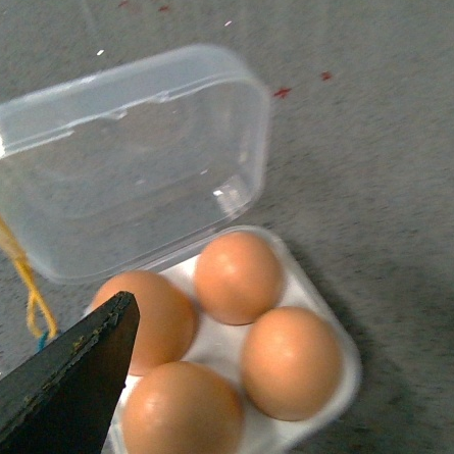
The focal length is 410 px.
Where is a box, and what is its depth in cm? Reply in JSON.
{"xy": [113, 168], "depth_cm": 18.0}
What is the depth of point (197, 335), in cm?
18.1
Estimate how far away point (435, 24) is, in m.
0.422
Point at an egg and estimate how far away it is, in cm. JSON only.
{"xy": [182, 408], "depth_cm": 13.5}
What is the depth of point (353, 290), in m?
0.230
